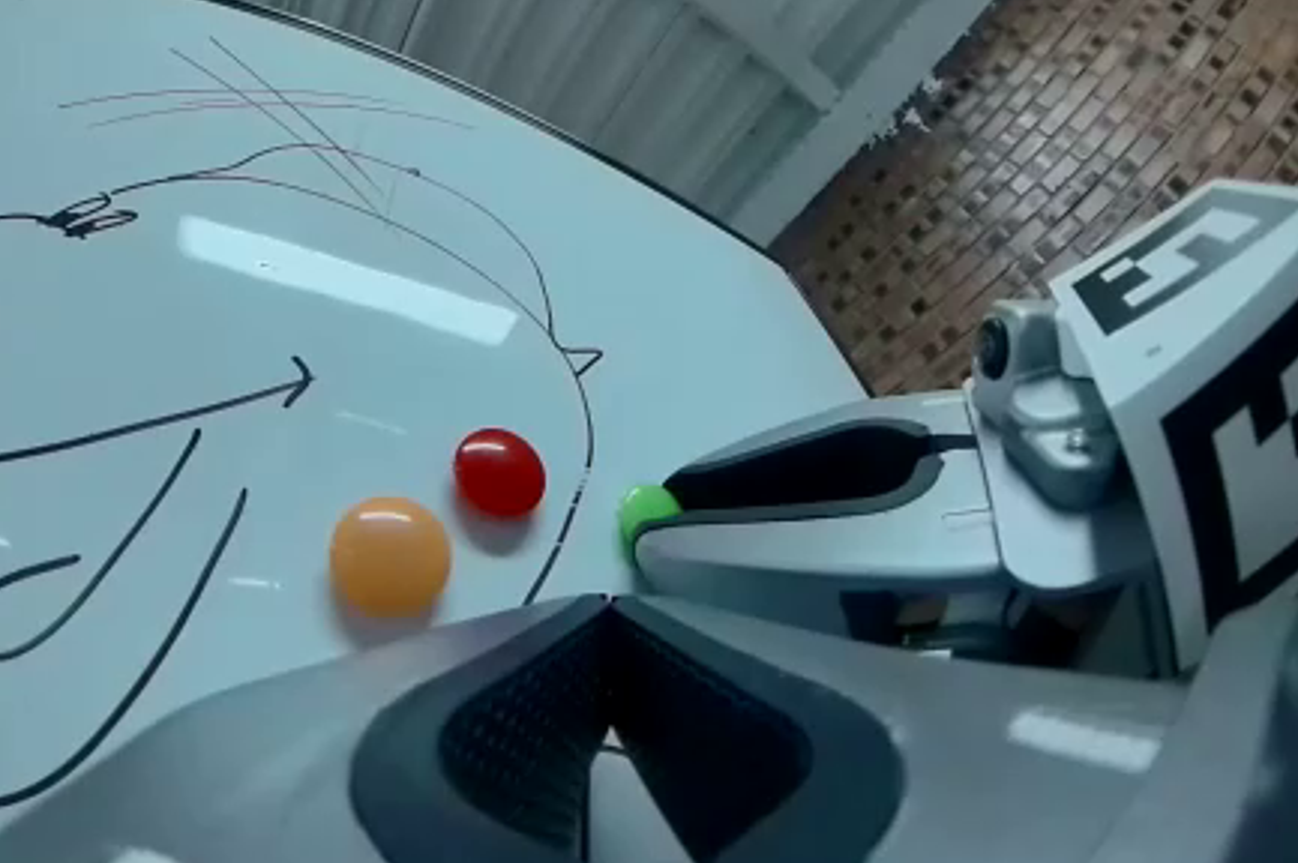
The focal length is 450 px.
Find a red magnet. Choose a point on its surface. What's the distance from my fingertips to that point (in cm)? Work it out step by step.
Where the fingertips would meet: pixel (627, 581), depth ~ 11.0 cm
Red magnet: pixel (499, 471), depth ~ 12.7 cm
Ahead = object depth - fingertip depth = 12.7 - 11.0 = 1.7 cm
Right of the fingertips ~ -3.6 cm
Down from the fingertips ~ -2.5 cm
Straight-line distance = sqrt(ahead**2 + right**2 + down**2) = sqrt(1.7**2 + (-3.6)**2 + (-2.5)**2) = 4.7 cm
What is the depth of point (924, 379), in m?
1.049
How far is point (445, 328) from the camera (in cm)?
16.3
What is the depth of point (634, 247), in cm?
32.0
